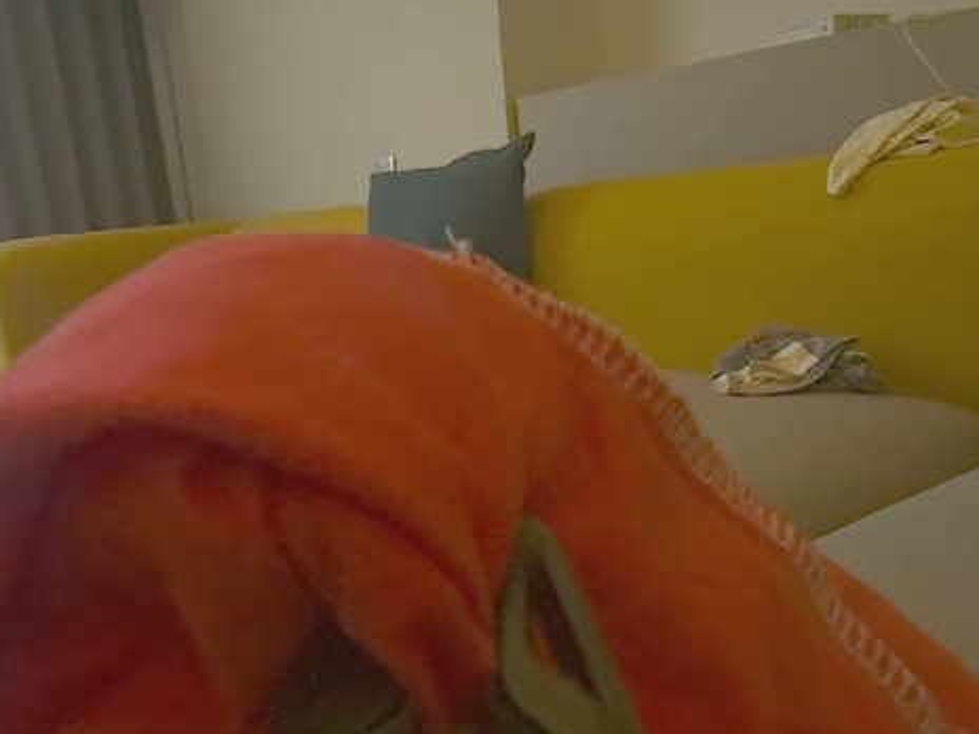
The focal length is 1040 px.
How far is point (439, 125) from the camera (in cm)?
251.8
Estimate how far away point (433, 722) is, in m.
0.089
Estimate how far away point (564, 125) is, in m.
2.098
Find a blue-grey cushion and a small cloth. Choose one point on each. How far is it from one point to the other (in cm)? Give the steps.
Blue-grey cushion: pixel (456, 203), depth ≈ 193.5 cm
Small cloth: pixel (785, 361), depth ≈ 133.3 cm
Offset across the image ≈ 54.9 cm
Depth offset = 193.5 - 133.3 = 60.2 cm
Straight-line distance = √(offset across the image² + depth offset²) = √(54.9² + 60.2²) = 81.5 cm
